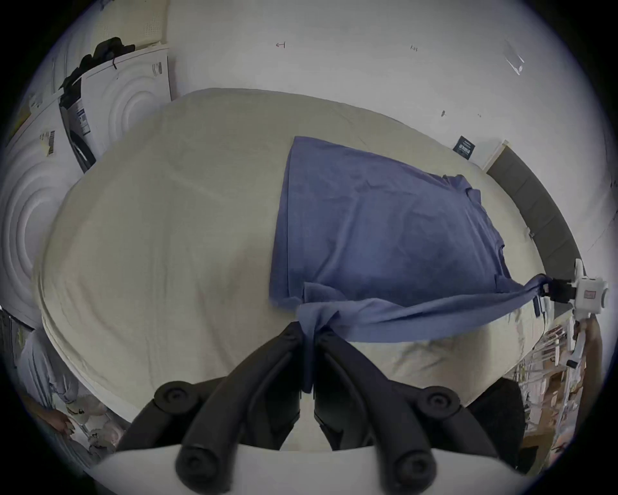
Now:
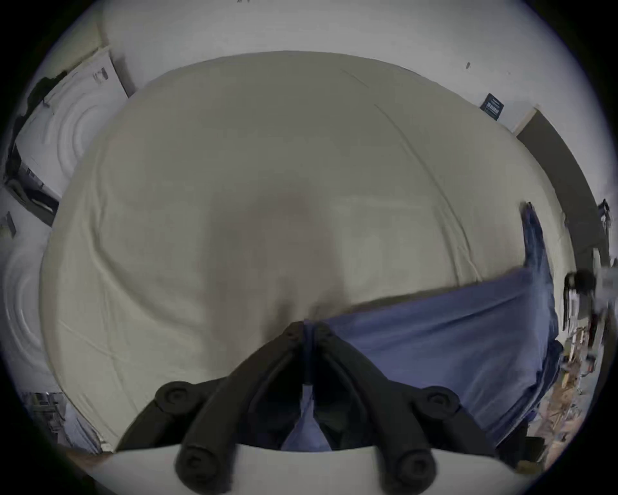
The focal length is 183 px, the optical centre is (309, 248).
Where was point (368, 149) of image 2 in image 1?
[356, 160]
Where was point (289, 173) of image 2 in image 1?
[316, 163]
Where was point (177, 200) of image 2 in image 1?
[253, 162]
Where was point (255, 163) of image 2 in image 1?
[298, 156]
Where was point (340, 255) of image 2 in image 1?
[341, 195]
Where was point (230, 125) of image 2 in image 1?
[280, 136]
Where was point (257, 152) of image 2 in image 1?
[299, 152]
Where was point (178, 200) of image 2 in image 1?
[254, 162]
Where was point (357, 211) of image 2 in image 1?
[349, 182]
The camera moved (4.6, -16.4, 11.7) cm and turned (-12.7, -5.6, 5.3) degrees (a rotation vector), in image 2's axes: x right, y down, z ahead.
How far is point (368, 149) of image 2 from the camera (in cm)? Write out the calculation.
In image 1: (356, 160)
Lens distortion: too large to triangulate
Depth ≈ 19.1 cm
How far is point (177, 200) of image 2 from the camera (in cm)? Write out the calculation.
In image 1: (253, 162)
Lens distortion: too large to triangulate
Depth ≈ 15.5 cm
